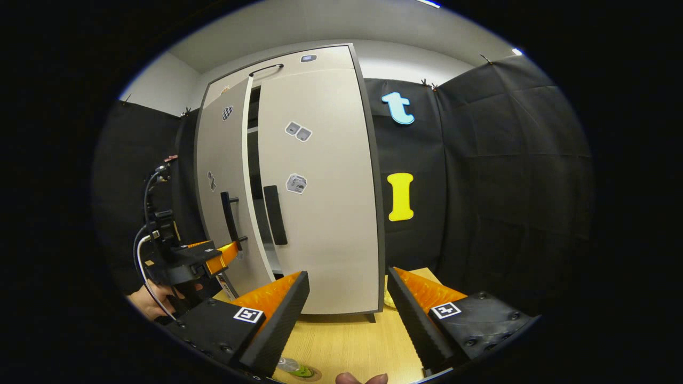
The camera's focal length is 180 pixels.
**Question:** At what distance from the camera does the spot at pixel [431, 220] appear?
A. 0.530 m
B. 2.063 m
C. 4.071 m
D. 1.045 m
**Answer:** D. 1.045 m

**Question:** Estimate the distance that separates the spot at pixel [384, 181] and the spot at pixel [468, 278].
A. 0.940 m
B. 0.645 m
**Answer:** A. 0.940 m

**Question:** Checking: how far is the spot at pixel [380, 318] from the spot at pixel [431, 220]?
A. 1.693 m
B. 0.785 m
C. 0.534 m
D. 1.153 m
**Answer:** B. 0.785 m

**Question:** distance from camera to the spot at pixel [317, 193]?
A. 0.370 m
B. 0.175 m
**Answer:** A. 0.370 m

